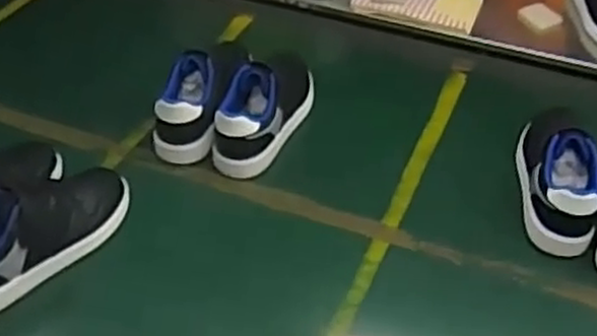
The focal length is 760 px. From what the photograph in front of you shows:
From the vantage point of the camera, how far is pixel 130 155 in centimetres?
94.2

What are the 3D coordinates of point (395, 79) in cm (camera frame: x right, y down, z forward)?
(14.4, -13.1, 112.7)

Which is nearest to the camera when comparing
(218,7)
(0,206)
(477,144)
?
(0,206)

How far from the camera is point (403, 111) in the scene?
3.607 ft

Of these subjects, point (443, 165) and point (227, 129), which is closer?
point (227, 129)

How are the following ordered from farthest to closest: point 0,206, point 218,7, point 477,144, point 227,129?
point 218,7, point 477,144, point 227,129, point 0,206

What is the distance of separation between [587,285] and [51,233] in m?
0.57

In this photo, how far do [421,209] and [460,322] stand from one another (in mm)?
282

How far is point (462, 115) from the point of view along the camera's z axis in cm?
107.2

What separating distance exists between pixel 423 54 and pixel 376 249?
15.60 inches

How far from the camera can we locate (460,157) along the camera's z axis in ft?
3.50

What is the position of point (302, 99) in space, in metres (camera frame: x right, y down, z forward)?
(0.005, -0.089, 1.002)

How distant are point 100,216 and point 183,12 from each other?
20.55 inches

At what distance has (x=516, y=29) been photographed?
1292 millimetres

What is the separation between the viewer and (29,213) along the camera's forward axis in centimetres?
78.3

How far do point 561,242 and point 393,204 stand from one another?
19.4cm

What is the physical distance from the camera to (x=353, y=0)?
45.71 inches

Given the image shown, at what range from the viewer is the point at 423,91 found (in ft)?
3.59

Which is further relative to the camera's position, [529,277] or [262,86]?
[262,86]

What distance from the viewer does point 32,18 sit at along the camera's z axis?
1.25 m

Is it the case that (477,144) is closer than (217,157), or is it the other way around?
(217,157)

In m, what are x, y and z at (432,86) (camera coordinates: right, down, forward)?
(0.192, -0.117, 1.091)

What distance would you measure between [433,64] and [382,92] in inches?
3.33
